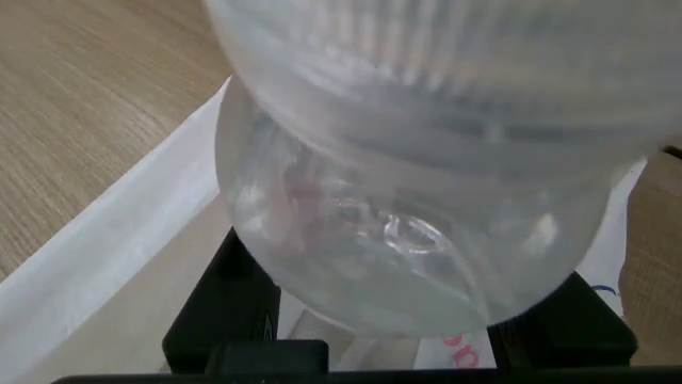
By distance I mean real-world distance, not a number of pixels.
Operator: Please give distance of point (x=102, y=313) from point (x=142, y=252).
Robot: 2.9 cm.
Operator: What's the camera's distance to point (x=629, y=270)?
Robot: 19.3 cm.
Operator: Looking from the camera, how much further away is point (x=37, y=163) than point (x=66, y=324)?
Robot: 8.7 cm.
